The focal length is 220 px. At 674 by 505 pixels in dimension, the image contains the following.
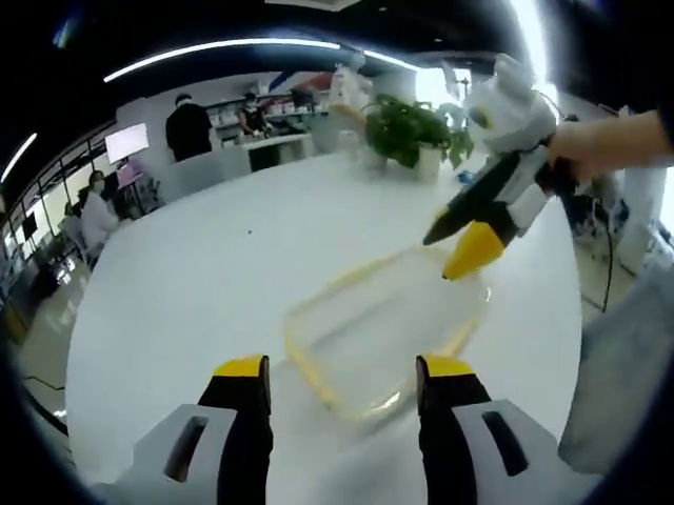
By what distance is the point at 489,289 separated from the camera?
25.9cm

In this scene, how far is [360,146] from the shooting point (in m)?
0.821

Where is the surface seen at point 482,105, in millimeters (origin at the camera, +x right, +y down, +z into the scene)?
(117, -124, 128)

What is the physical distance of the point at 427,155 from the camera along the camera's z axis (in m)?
0.607

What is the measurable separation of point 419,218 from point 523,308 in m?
0.280

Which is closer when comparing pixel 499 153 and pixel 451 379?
pixel 451 379

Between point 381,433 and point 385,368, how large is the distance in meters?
0.065

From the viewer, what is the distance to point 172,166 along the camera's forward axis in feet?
2.172

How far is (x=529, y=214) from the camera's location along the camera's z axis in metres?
0.117

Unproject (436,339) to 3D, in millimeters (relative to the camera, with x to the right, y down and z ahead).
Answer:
(98, 90, 209)

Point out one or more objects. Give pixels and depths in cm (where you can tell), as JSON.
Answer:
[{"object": "potted plant", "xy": [409, 130], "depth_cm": 57.2}, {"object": "clear food container", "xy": [385, 327]}]

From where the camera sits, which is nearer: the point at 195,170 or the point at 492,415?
the point at 492,415

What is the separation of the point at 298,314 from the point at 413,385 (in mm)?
150

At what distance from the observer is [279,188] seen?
2.193 ft

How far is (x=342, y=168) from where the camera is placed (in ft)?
2.736

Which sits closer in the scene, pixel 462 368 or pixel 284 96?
pixel 462 368

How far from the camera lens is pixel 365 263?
1.066ft

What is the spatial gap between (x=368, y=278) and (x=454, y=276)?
0.160 m
